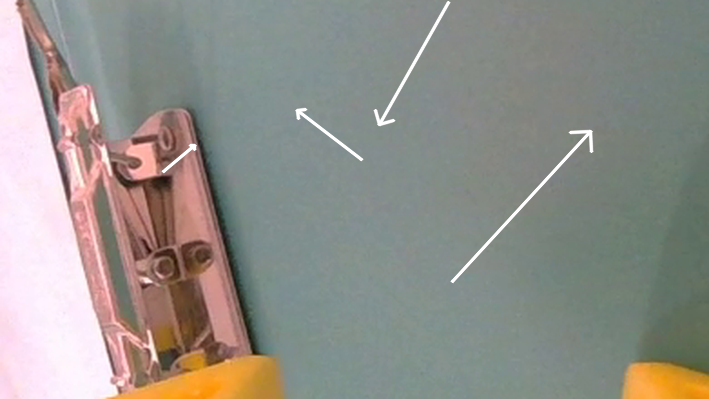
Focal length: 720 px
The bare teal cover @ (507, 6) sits 5 cm from the gripper's fingertips.
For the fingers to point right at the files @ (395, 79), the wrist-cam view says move up.
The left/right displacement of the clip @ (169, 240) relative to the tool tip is 6 cm to the left.
